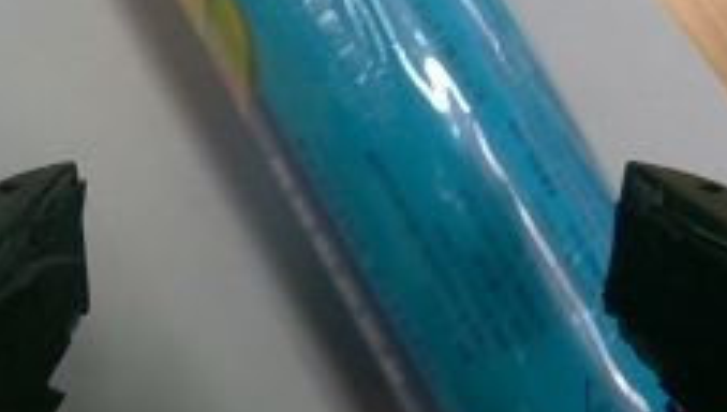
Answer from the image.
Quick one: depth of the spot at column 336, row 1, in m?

0.124 m.

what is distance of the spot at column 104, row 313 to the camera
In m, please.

I'd estimate 0.152 m.

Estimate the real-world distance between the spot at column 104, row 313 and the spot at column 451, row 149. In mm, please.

Close to 85 mm.

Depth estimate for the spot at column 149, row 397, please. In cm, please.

15.4 cm, roughly.

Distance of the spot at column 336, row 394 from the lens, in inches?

Its depth is about 6.6 in.

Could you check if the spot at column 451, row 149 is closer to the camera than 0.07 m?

no

